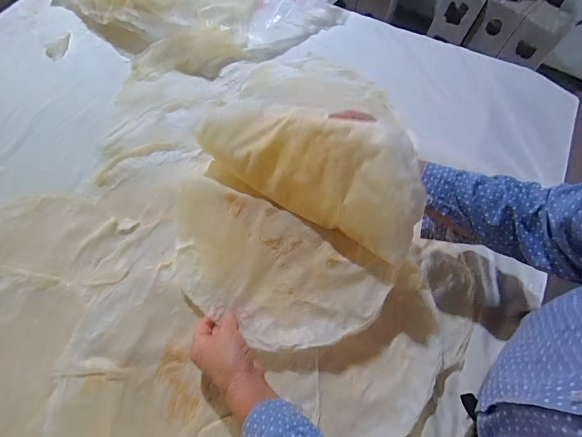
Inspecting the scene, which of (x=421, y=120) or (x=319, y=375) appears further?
(x=421, y=120)

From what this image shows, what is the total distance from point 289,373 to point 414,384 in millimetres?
164

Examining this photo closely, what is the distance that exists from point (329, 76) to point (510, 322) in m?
0.548

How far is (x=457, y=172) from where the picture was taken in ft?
1.287

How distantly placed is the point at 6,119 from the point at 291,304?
0.597 m

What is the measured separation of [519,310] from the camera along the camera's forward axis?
1.503 ft

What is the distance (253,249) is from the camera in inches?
18.01

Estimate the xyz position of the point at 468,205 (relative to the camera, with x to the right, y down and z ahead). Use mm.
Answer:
(216, -16, 380)

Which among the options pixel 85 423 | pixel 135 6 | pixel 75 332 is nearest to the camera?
pixel 85 423

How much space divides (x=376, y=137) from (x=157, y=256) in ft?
1.168

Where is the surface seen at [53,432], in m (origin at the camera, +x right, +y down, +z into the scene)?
(-0.290, 0.262, 0.381)

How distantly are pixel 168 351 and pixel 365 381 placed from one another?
27.0 cm

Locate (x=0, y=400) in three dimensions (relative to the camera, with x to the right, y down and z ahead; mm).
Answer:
(-371, 232, 397)

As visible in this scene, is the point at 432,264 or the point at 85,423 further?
the point at 432,264

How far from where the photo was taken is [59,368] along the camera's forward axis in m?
0.411

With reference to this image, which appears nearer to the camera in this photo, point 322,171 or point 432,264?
point 322,171

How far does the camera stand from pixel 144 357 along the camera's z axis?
421 millimetres

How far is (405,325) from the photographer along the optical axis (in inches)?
17.29

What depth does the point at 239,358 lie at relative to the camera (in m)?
0.354

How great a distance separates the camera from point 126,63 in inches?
24.91

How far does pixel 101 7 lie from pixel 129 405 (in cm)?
75.0

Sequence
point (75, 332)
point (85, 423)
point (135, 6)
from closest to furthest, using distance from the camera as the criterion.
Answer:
point (85, 423), point (75, 332), point (135, 6)

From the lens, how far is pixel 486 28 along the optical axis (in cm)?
155.6
